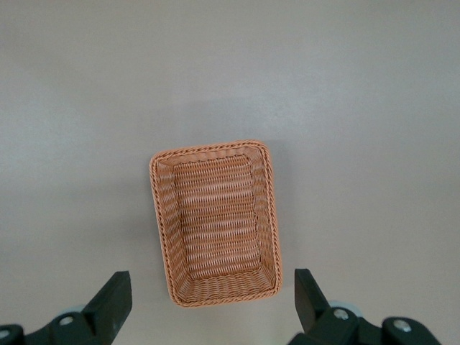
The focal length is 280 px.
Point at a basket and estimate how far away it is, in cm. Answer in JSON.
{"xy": [213, 190], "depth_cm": 62.3}
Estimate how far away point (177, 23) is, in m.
0.58
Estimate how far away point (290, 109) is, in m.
0.60
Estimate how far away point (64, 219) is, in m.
0.63
